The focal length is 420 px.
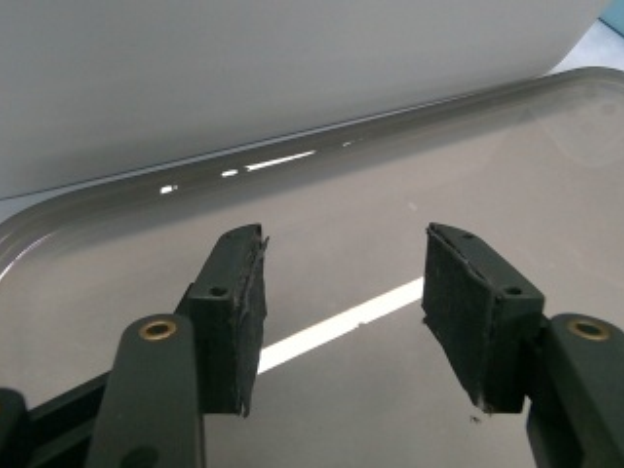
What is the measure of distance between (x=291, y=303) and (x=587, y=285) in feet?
0.344

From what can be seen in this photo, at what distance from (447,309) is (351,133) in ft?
0.351

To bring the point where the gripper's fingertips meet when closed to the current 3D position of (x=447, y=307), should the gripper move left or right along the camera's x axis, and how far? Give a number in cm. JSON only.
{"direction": "right", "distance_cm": 1.8}

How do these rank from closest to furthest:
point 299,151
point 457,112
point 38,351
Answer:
point 38,351, point 299,151, point 457,112

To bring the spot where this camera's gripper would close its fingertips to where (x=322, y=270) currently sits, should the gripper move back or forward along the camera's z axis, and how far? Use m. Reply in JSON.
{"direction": "forward", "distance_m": 0.020}

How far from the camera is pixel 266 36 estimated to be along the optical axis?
0.390 ft

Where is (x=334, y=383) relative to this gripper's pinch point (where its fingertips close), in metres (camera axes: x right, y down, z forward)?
(-0.001, 0.033, 0.001)

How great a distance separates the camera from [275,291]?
12.7 cm

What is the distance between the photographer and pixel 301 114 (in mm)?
153

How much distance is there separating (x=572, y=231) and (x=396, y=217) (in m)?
0.070

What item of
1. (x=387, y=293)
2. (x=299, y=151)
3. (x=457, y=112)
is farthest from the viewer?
(x=457, y=112)

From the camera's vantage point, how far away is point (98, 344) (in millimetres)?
109

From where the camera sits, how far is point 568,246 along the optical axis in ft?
0.518

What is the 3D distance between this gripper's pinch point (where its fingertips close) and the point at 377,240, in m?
0.034

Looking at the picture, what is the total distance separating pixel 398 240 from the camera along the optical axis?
0.478ft

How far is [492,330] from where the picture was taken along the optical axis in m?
0.062

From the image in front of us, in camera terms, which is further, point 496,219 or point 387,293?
point 496,219

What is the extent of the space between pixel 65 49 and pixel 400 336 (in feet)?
0.377

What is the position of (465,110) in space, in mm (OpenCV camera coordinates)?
(69, -56, 192)

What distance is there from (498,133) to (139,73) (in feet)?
0.492

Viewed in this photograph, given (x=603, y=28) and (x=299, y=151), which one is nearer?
(x=299, y=151)

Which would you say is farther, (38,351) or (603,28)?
(603,28)

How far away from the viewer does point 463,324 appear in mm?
71

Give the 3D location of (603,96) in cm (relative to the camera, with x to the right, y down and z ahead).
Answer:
(15.0, -7.1, 22.0)

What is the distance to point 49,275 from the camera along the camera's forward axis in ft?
0.384

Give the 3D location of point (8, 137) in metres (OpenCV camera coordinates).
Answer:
(-0.080, -0.025, 0.109)

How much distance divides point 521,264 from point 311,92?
94mm
